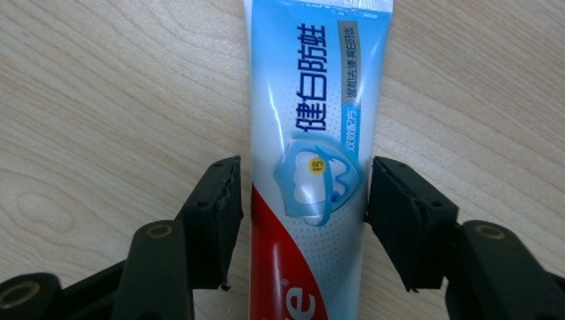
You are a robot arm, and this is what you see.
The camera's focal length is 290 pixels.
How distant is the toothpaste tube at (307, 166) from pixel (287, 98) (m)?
About 0.02 m apart.
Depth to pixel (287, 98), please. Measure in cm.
I'd say 9 cm.
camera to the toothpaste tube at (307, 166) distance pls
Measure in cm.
Looks like 9 cm.
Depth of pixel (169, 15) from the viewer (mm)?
I'd say 117 mm.
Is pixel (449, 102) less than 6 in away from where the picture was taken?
Yes.
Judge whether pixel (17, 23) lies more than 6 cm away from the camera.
Yes.
